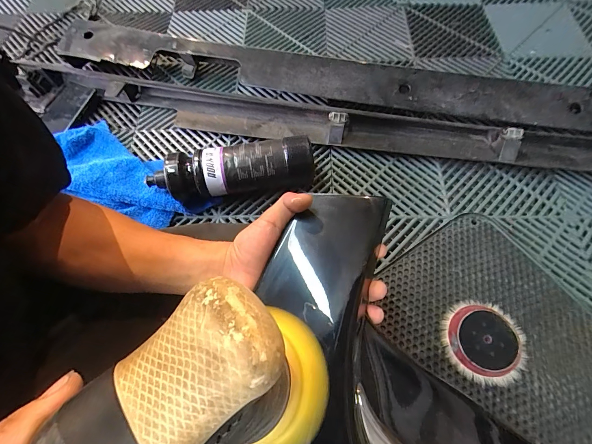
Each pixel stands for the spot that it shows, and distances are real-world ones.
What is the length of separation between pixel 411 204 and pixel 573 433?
1.175 ft

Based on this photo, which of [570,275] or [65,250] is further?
[570,275]

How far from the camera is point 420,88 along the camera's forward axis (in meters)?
0.553

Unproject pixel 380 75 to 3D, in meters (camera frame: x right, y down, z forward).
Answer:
(0.161, -0.279, 0.559)

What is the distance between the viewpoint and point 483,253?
0.456 metres

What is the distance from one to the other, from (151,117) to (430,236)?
0.592 m

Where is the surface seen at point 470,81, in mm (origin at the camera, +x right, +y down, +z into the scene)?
(328, -264, 552)

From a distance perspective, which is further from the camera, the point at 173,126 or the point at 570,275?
the point at 173,126

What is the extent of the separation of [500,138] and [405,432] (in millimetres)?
490

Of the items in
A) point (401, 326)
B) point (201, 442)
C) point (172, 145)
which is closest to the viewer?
point (201, 442)

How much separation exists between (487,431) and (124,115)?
2.498ft

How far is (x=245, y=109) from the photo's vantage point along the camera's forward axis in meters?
0.606

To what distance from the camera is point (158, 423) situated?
12.6 centimetres

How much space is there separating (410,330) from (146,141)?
58.6 centimetres

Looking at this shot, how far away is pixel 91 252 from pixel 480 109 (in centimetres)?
64.7

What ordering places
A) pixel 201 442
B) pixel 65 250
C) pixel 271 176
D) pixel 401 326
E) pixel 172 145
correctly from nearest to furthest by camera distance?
pixel 201 442
pixel 65 250
pixel 401 326
pixel 271 176
pixel 172 145

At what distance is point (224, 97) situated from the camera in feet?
1.995

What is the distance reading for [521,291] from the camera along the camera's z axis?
43.0cm

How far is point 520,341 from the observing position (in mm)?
392

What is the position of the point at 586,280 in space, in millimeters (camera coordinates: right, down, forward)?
(448, 90, 451)

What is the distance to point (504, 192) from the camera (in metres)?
0.516

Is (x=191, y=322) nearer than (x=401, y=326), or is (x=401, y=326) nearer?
(x=191, y=322)

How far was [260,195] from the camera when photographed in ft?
1.684
